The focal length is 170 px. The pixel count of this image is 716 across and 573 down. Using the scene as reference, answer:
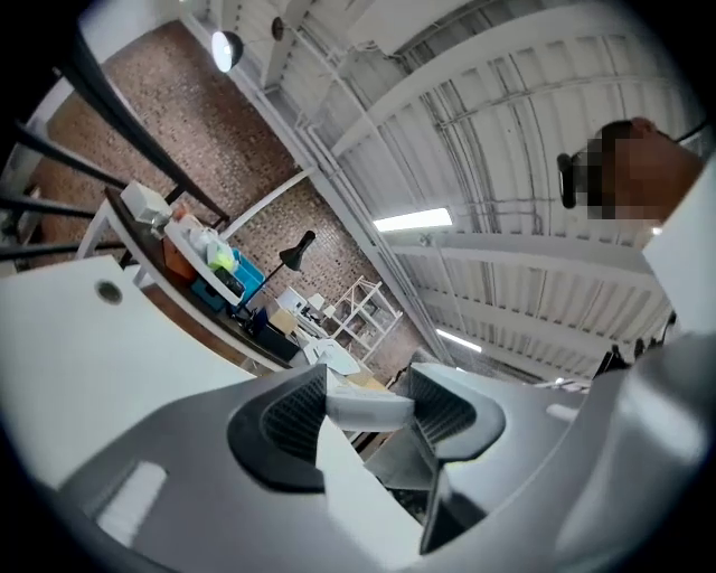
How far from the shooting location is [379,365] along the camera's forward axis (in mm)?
4136

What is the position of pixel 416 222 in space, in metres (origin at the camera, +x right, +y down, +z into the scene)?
(0.606, -0.671, 1.758)

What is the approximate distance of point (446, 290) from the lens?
332.7 cm

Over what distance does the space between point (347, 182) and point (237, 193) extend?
165.0cm

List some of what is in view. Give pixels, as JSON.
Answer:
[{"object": "remote", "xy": [369, 413]}]

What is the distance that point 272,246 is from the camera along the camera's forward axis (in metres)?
2.415

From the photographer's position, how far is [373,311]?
3.621m

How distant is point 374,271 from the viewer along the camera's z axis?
349.9cm

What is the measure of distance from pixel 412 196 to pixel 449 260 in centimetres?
138.6

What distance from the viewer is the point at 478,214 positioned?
5.559 ft

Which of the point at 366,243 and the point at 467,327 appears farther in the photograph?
the point at 467,327

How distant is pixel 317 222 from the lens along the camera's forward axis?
2.710 meters

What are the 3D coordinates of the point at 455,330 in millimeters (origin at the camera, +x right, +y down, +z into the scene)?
(2628, 1343, 4279)

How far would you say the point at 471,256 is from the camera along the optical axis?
1.865 meters

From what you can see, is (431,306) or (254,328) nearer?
(254,328)

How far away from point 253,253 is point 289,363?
2230 mm

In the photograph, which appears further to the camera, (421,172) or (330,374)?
(421,172)

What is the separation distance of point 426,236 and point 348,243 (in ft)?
5.075
